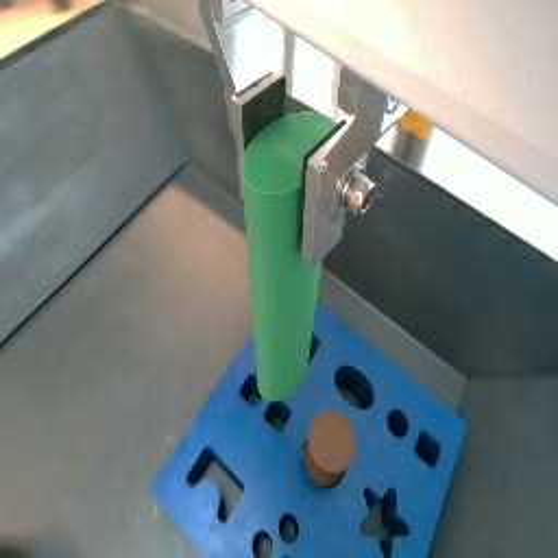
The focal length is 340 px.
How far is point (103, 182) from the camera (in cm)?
50.2
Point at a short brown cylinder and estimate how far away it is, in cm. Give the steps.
Pixel: (330, 443)
Edge pixels: (305, 443), (352, 455)
Span in pixels = √((352 − 305)² + (455 − 443)²) = 49 px
Physical span ≈ 4.0 cm
Depth = focal length × physical span ÷ span in pixels = 340 × 4.0 ÷ 49 = 27.8 cm
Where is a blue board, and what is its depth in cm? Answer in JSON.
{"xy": [389, 502], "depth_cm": 33.2}
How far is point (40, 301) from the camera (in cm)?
45.6
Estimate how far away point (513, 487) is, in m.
0.318
